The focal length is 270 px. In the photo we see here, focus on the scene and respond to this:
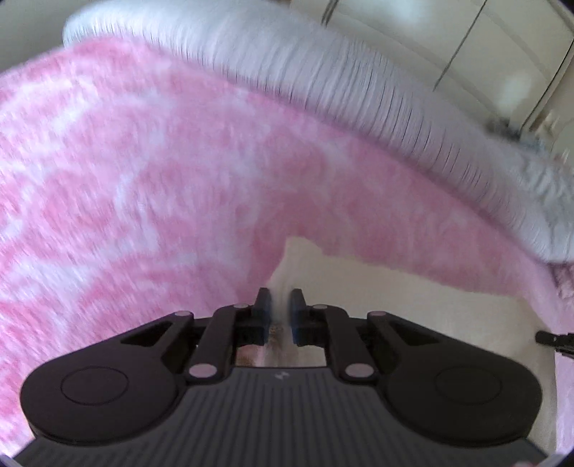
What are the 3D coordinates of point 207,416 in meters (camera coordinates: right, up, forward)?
(-0.015, -0.038, 0.044)

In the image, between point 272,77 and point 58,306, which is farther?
point 272,77

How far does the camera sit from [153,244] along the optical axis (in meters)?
0.197

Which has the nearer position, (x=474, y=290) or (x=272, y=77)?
(x=474, y=290)

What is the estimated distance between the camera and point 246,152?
31.4cm

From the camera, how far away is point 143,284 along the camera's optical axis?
0.570 feet

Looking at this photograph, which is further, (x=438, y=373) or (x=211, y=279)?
(x=211, y=279)

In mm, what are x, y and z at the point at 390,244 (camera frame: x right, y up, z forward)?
(131, -17, 304)

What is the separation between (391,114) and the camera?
0.414m

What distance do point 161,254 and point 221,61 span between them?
1.261 feet

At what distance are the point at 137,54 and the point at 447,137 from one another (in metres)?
0.619

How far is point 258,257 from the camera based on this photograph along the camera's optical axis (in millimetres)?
229

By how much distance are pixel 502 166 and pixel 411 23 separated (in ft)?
4.541

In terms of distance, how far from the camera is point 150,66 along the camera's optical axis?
0.374m

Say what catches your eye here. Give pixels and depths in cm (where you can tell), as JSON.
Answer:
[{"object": "white striped duvet", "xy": [323, 83], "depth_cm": 40.4}, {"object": "cream knitted garment", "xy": [413, 305]}, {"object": "pink rose-patterned blanket", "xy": [144, 180], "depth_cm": 23.2}]

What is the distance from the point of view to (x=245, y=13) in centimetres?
40.0

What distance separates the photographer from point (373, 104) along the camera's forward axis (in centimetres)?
41.0

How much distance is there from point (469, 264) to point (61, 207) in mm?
528
